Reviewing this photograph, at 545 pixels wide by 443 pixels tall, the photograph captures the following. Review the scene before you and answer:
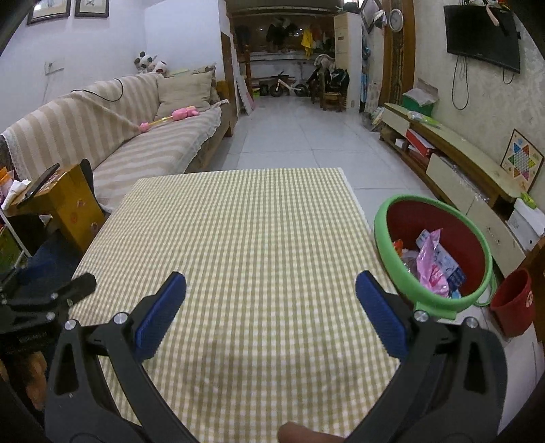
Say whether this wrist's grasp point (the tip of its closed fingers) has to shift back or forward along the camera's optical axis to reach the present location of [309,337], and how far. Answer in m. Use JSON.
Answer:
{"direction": "forward", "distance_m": 0.070}

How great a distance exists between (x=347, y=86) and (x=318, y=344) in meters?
3.275

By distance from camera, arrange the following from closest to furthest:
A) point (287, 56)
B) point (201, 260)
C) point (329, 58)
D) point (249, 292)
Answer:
1. point (249, 292)
2. point (201, 260)
3. point (329, 58)
4. point (287, 56)

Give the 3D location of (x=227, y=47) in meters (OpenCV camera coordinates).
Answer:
(-0.471, -1.786, 1.691)

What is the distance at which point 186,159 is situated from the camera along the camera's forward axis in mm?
834

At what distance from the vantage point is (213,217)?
1.183 feet

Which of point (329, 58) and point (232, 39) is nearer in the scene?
point (232, 39)

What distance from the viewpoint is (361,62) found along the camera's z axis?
89.34 inches

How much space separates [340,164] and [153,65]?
1975 millimetres

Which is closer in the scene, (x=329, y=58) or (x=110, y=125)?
(x=110, y=125)

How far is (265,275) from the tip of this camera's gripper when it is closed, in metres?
0.145

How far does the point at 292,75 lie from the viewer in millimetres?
3898

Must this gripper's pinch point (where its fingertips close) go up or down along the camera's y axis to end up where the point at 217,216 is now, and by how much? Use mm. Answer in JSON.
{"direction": "up", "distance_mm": 31}

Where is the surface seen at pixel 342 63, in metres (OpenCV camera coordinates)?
(1.084, -2.284, 2.448)

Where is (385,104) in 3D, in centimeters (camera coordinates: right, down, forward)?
(109.7, -105.0, 160.2)

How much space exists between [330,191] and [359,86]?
3.060 m

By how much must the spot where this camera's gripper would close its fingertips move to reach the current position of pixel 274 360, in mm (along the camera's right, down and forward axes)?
(3, 117, 51)

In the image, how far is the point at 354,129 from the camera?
211.1cm

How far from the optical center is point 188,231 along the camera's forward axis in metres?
0.336

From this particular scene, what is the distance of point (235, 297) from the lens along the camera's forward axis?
242 millimetres

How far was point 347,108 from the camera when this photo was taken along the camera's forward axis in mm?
2760

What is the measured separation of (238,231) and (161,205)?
196 mm

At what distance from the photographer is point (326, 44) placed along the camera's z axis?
127.47 inches

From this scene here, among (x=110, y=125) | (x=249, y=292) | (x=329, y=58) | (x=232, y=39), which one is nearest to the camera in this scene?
(x=249, y=292)

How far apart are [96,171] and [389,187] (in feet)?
5.562

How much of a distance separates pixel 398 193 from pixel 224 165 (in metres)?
1.231

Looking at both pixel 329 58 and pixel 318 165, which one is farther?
pixel 329 58
